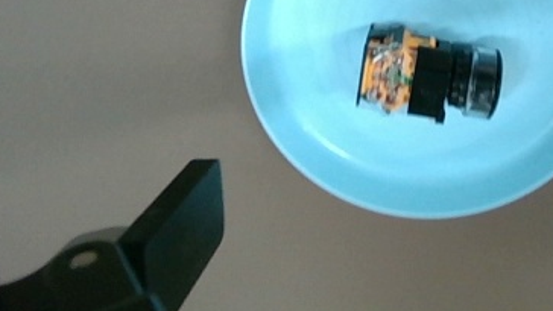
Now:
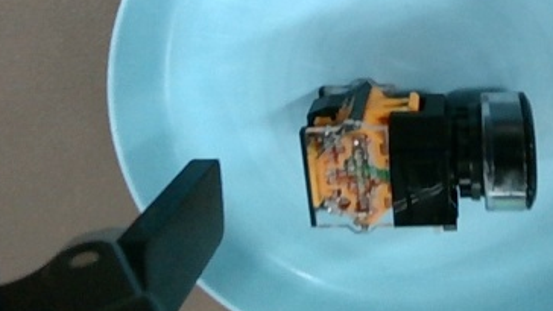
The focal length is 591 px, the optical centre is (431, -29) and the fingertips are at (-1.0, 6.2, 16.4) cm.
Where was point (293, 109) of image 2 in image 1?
[351, 34]
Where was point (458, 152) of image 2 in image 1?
[454, 76]
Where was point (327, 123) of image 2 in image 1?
[378, 44]
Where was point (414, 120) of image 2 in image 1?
[432, 52]
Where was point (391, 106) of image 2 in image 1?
[418, 42]
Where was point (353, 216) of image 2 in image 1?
[383, 103]
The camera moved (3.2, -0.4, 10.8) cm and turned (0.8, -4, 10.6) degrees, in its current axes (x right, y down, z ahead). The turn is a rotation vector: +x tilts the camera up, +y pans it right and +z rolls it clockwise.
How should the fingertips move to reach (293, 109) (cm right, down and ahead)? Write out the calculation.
Same point in image 1: (351, 34)
Lens distortion: small
Corrected for the turn = (351, 34) rotated by (-0.8, 4, -10.6) degrees = (406, 52)
Parallax in x = 406 − 293 = 113 px
Pixels from centre = 406 − 431 = -25 px
Depth = (focal length × move right − pixels from centre × move ahead) / parallax = (591 × 3.2 − (-25) × 10.8) / 113 = (1891.2 − (-270)) / 113 = 2161.2 / 113 = 19.1 cm
Right of the camera = (x − centre x) × depth / focal length = (293 − 431) × 19.1 / 591 = -4.5 cm
Down from the camera = (y − centre y) × depth / focal length = (109 − (-29)) × 19.1 / 591 = 4.5 cm
Offset = (right, down, depth) − fingertips = (-4.5, 4.5, 19.1) − (-1.0, 6.2, 16.4) = (-3.5, -1.7, 2.7) cm
Would the fingertips close on that exact spot? no
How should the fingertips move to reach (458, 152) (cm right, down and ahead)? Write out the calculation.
Same point in image 1: (454, 76)
Lens distortion: small
Corrected for the turn = (454, 76) rotated by (-0.8, 4, -10.6) degrees = (515, 75)
Parallax in y = 75 − 152 = -77 px
Pixels from centre = 75 − (-29) = 104 px
Depth = (focal length × move down − pixels from centre × move ahead) / parallax = (591 × (-0.4) − 104 × 10.8) / (-77) = (-236.4 − 1123.2) / (-77) = -1359.6 / (-77) = 17.7 cm
Right of the camera = (x − centre x) × depth / focal length = (458 − 431) × 17.7 / 591 = 0.8 cm
Down from the camera = (y − centre y) × depth / focal length = (152 − (-29)) × 17.7 / 591 = 5.4 cm
Offset = (right, down, depth) − fingertips = (0.8, 5.4, 17.7) − (-1.0, 6.2, 16.4) = (1.8, -0.8, 1.3) cm
Would the fingertips close on that exact spot? maybe
